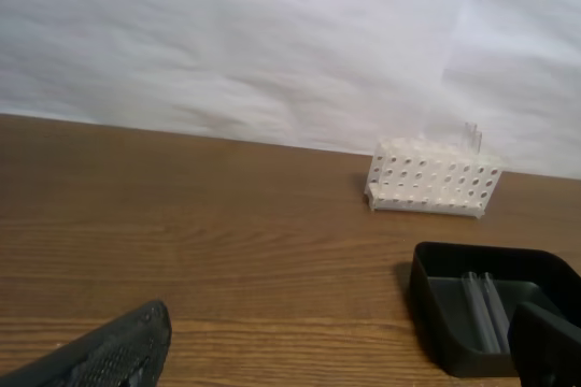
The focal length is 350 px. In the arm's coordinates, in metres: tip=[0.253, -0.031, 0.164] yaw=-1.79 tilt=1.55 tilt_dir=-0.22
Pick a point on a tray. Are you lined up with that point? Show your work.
Tray: pixel (431, 301)
Where the gripper would land, going straight down: below the image
Offset right in the image ≈ 0.105 m
Offset up in the image ≈ 0.173 m
Image right, in the arm's axes = (cos(yaw), sin(yaw)) = (cos(-1.79), sin(-1.79)) = (-0.217, -0.976)
Image up, in the arm's axes = (-sin(yaw), cos(yaw)) = (0.976, -0.217)
Move = offset right × image right + offset up × image up = 0.105 × (-0.217, -0.976) + 0.173 × (0.976, -0.217) = (0.146, -0.140) m
Goal = tip + move = (0.253, -0.031) + (0.146, -0.140) = (0.399, -0.171) m
Length of the move = √(0.146² + (-0.140)²) = 0.202 m
Lined up (within 0.02 m)? 0.202 ≥ 0.02, so no
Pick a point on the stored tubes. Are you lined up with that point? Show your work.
Stored tubes: pixel (480, 309)
Where the gripper would land, going straight down: below the image
Offset right in the image ≈ 0.170 m
Offset up in the image ≈ 0.203 m
Image right, in the arm's axes = (cos(yaw), sin(yaw)) = (cos(-1.79), sin(-1.79)) = (-0.217, -0.976)
Image up, in the arm's axes = (-sin(yaw), cos(yaw)) = (0.976, -0.217)
Move = offset right × image right + offset up × image up = 0.170 × (-0.217, -0.976) + 0.203 × (0.976, -0.217) = (0.161, -0.210) m
Goal = tip + move = (0.253, -0.031) + (0.161, -0.210) = (0.414, -0.241) m
Length of the move = √(0.161² + (-0.210)²) = 0.265 m
Lined up (within 0.02 m)? 0.265 ≥ 0.02, so no
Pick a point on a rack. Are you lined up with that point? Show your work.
Rack: pixel (433, 180)
Where the gripper would land, going straight down: below the image
Offset right in the image ≈ 0.136 m
Offset up in the image ≈ 0.390 m
Image right, in the arm's axes = (cos(yaw), sin(yaw)) = (cos(-1.79), sin(-1.79)) = (-0.217, -0.976)
Image up, in the arm's axes = (-sin(yaw), cos(yaw)) = (0.976, -0.217)
Move = offset right × image right + offset up × image up = 0.136 × (-0.217, -0.976) + 0.390 × (0.976, -0.217) = (0.351, -0.217) m
Goal = tip + move = (0.253, -0.031) + (0.351, -0.217) = (0.604, -0.248) m
Length of the move = √(0.351² + (-0.217)²) = 0.413 m
Lined up (within 0.02 m)? 0.413 ≥ 0.02, so no
